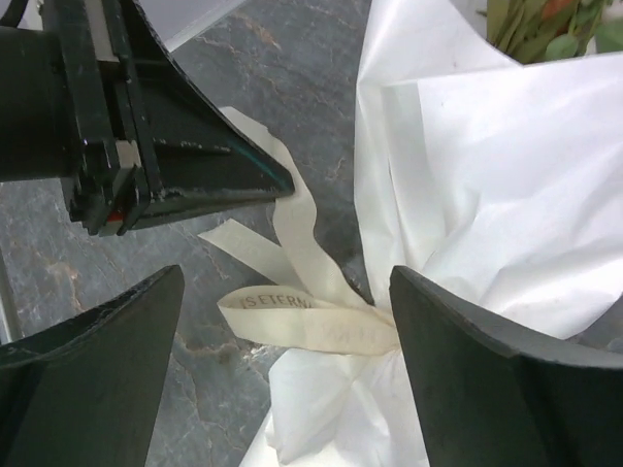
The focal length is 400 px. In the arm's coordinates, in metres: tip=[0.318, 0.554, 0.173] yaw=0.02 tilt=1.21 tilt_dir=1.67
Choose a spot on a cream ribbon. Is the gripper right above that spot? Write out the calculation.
Cream ribbon: at (309, 311)
Where the gripper would land: (326, 310)
Offset right in the picture ≈ -0.010 m
Offset up in the picture ≈ -0.001 m
Picture right, in the arm's axes = (cos(yaw), sin(yaw)) = (cos(0.02), sin(0.02)) = (1.000, 0.020)
Picture up, in the arm's axes = (-sin(yaw), cos(yaw)) = (-0.020, 1.000)
Move = offset right × picture right + offset up × picture up = -0.010 × (1.000, 0.020) + (-0.001) × (-0.020, 1.000) = (-0.010, -0.001) m
Goal = tip + move = (0.318, 0.554) + (-0.010, -0.001) = (0.308, 0.553) m
Length of the move = √((-0.010)² + (-0.001)²) = 0.010 m
Lined up (within 0.02 m)? 0.010 < 0.02, so yes
